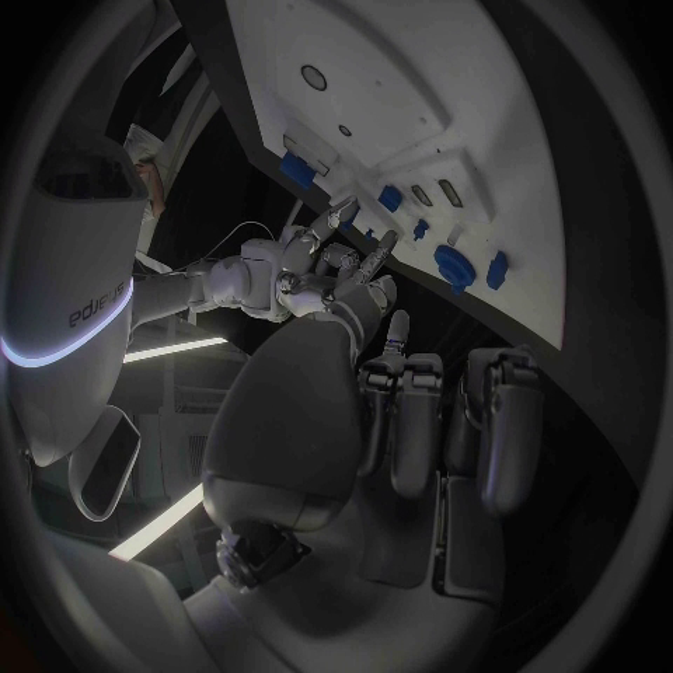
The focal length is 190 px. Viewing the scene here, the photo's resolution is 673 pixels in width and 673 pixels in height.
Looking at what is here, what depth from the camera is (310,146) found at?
180 mm

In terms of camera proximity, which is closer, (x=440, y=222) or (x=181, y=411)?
(x=440, y=222)

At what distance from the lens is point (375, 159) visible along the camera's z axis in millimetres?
148

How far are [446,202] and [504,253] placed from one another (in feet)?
0.226

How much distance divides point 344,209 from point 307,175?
3.09 inches

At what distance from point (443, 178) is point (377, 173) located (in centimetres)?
8.6

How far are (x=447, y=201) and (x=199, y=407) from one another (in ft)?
8.529

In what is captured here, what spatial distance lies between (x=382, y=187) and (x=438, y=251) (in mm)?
102

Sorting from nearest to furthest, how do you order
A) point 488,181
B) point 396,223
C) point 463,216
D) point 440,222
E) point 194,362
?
point 488,181
point 463,216
point 440,222
point 396,223
point 194,362

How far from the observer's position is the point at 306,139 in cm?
17.5

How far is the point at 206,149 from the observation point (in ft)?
2.527

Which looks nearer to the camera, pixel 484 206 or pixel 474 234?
pixel 484 206

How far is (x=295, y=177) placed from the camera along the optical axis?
264mm

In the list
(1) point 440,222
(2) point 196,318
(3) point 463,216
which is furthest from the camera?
(2) point 196,318

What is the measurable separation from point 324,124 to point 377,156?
0.059 meters

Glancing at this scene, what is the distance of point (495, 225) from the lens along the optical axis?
11.5cm

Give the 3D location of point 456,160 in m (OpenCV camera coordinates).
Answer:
(0.074, -0.090, 0.088)

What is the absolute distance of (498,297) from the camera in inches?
8.15

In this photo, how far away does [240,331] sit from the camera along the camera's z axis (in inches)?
54.80

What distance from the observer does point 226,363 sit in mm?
2468

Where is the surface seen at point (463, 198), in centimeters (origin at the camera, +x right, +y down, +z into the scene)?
(9.4, -8.4, 11.2)

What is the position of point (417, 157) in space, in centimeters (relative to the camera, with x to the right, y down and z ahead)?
(5.9, -10.9, 11.4)
